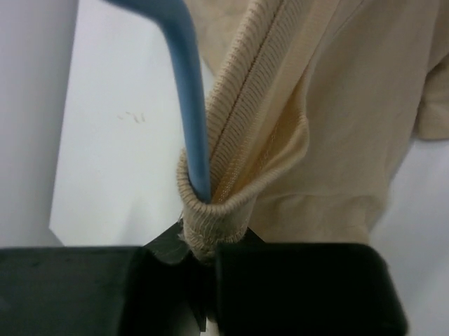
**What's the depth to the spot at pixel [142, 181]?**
about 16.9 in

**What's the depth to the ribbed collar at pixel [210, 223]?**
about 3.0 in

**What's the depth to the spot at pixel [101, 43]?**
about 17.8 in

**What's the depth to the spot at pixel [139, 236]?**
about 17.5 in

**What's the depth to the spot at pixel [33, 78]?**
about 20.8 in

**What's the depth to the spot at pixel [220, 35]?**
about 11.9 in

